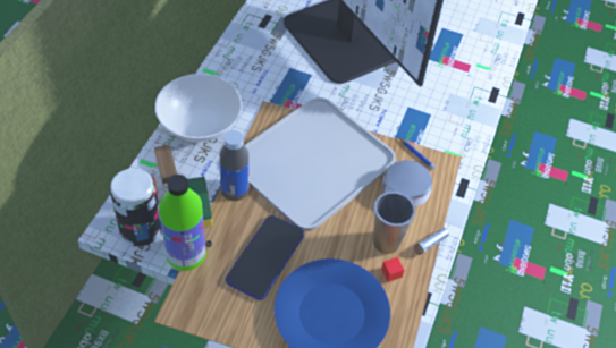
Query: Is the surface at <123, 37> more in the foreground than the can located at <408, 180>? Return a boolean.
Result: False
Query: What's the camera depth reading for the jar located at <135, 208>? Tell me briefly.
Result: Relative to the camera, the jar located at <135, 208> sits at a depth of 1.22 m.
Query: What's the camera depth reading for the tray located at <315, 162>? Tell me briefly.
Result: The distance from the camera to the tray located at <315, 162> is 1.42 m.
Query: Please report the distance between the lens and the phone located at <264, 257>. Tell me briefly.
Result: From the viewpoint of this photo, the phone located at <264, 257> is 1.30 m away.
